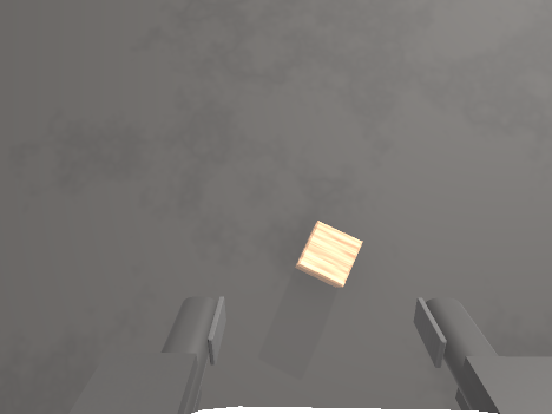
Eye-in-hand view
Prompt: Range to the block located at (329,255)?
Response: 19.1cm

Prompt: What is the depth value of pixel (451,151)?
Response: 23.2cm

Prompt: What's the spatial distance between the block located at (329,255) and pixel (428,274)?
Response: 6.9cm

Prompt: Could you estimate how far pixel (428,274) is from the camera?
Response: 21.5cm

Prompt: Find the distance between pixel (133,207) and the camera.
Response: 22.4cm

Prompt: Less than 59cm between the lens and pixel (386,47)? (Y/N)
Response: Y

